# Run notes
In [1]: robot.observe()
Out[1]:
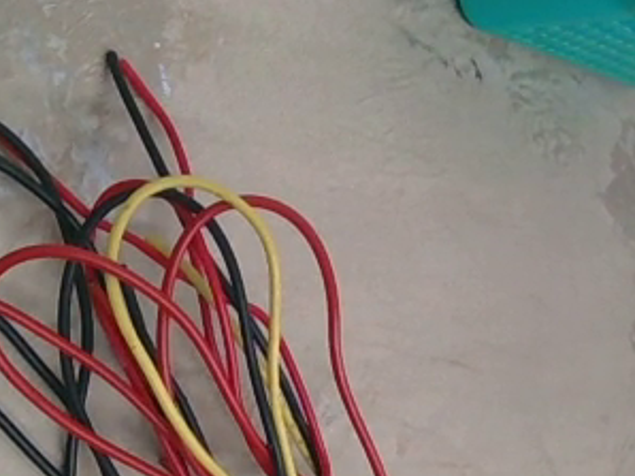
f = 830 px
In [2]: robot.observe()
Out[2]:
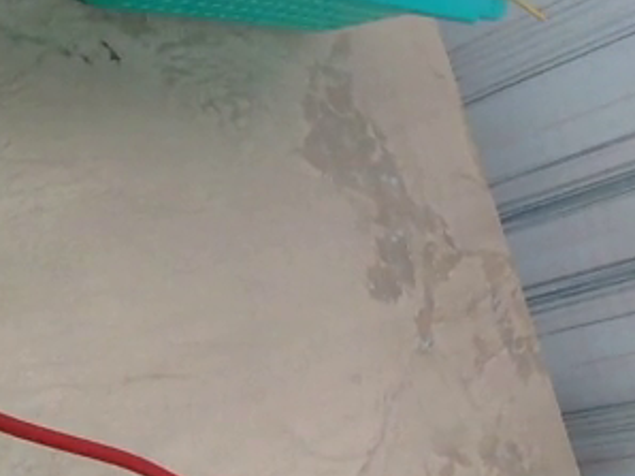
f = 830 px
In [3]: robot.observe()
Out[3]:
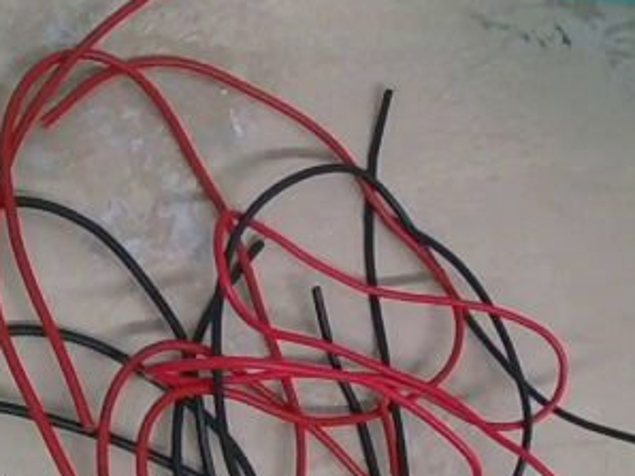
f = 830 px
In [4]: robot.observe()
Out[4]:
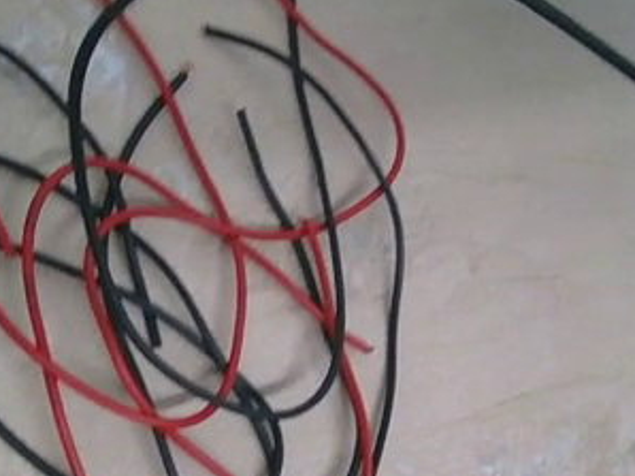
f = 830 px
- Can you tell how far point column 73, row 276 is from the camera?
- Close to 0.251 m.
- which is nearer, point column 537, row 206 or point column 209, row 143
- Point column 209, row 143 is closer.
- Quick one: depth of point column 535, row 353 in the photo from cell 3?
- It's roughly 0.344 m from the lens.
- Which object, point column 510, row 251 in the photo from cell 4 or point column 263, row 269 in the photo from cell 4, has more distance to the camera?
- That would be point column 510, row 251 in the photo from cell 4.
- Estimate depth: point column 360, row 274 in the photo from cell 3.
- Roughly 0.305 m.
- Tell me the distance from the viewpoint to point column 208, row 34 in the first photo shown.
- Maybe 0.288 m.
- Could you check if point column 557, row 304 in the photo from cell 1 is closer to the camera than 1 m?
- yes
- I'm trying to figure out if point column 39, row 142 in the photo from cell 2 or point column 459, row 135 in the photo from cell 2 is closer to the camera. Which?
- Point column 39, row 142 in the photo from cell 2, I think.
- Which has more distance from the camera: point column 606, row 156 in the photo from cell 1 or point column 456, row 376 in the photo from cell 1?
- Point column 606, row 156 in the photo from cell 1 is the more distant one.
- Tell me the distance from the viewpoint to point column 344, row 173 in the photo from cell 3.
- Its depth is about 0.310 m.
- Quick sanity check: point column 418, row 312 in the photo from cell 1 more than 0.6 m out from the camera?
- no
